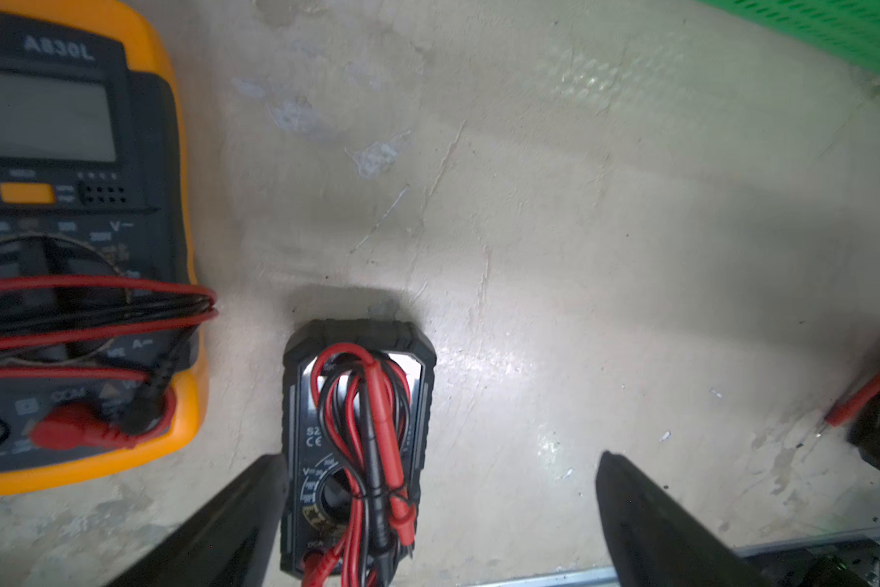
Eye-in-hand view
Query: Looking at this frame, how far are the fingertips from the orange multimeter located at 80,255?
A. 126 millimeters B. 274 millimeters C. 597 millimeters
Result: A. 126 millimeters
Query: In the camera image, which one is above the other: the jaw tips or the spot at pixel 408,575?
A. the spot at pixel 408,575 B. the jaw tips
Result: B. the jaw tips
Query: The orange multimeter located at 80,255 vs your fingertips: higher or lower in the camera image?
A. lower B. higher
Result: B. higher
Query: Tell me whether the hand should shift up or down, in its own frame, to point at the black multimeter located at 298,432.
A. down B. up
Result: A. down
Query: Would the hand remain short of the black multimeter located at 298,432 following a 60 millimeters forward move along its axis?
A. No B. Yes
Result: A. No
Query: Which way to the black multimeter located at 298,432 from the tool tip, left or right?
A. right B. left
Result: B. left
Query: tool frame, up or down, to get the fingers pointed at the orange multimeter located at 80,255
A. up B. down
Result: A. up
